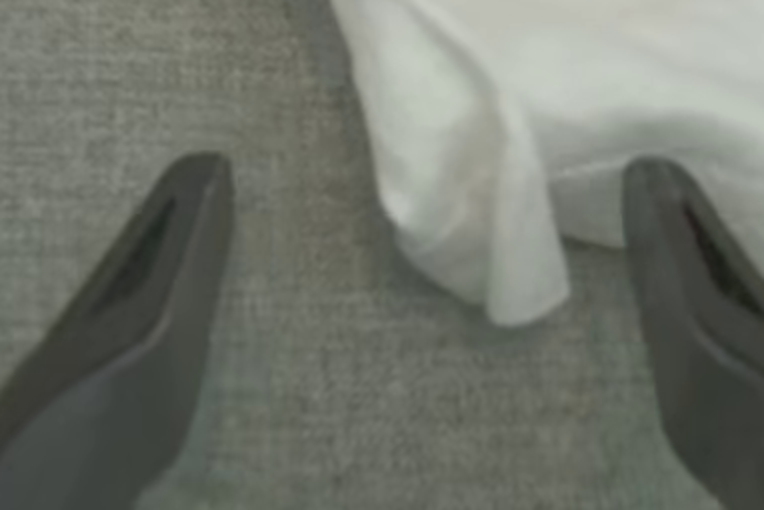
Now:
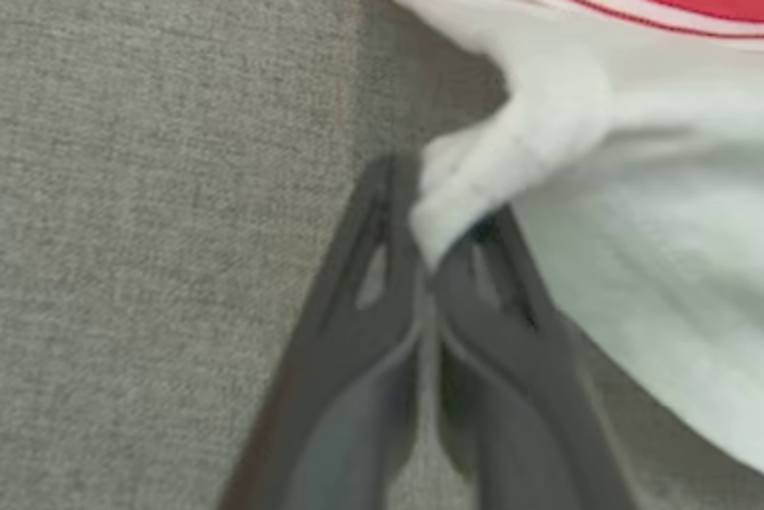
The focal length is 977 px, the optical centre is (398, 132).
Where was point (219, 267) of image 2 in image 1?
out of view
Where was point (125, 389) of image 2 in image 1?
out of view
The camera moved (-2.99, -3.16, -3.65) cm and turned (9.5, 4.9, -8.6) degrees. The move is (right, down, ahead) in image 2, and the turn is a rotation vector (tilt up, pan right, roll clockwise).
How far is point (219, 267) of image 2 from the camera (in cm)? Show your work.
Match in image 1: out of view, so can't triangulate
Estimated depth ~ 15.2 cm
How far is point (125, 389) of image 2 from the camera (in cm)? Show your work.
Match in image 1: out of view, so can't triangulate
Estimated depth ~ 13.9 cm
